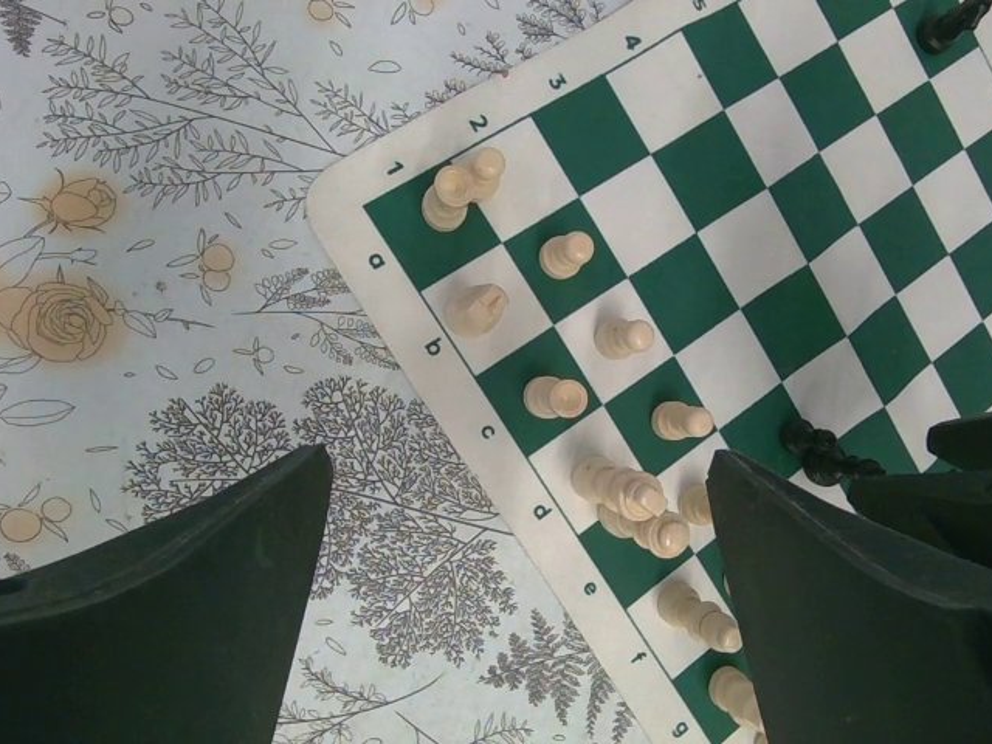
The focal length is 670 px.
depth of the small black chess pawn at pixel <941, 31>
[cm] Format: JSON
=> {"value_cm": 30.1}
How far forward of the tool tip is the green-and-white checked chessboard at pixel <814, 182>, along the tool axis? [cm] Format: JSON
=> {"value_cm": 17.3}
If you want to line up with the small black chess pawn at pixel <941, 31>, is it a left or a right move? Format: JSON
=> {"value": "right"}
